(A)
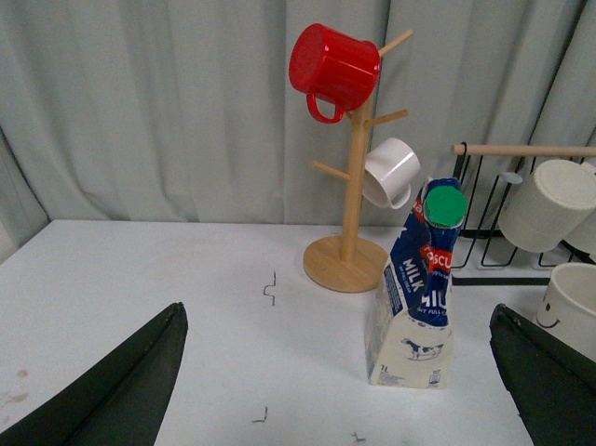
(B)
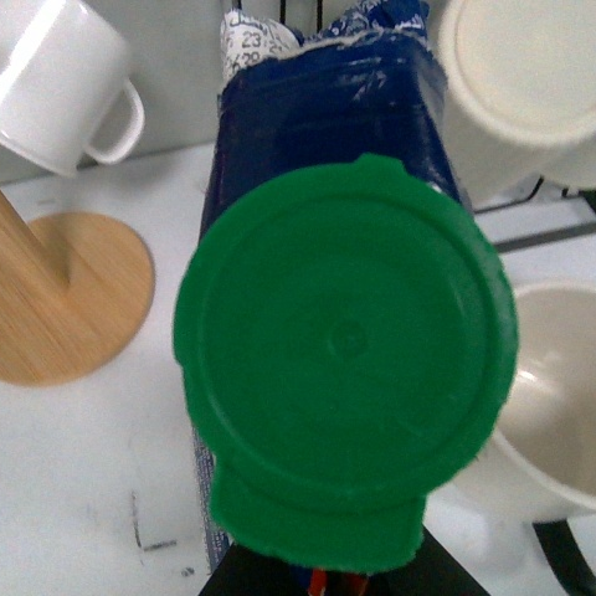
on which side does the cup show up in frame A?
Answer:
right
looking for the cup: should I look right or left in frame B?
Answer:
left
